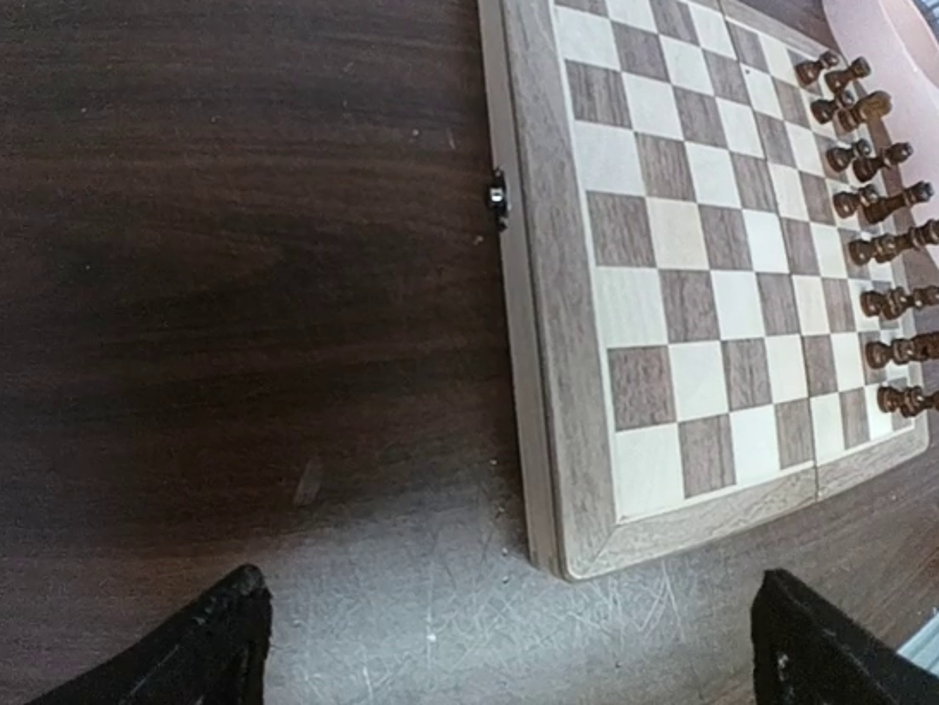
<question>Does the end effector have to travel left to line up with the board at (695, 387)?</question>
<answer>no</answer>
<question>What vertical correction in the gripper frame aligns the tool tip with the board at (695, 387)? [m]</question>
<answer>0.034 metres down</answer>
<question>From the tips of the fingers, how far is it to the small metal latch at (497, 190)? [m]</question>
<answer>0.164 metres</answer>
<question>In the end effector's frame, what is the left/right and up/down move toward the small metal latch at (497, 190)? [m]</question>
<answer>0.007 metres to the left and 0.038 metres up</answer>
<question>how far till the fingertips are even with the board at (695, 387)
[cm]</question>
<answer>12.8 centimetres</answer>
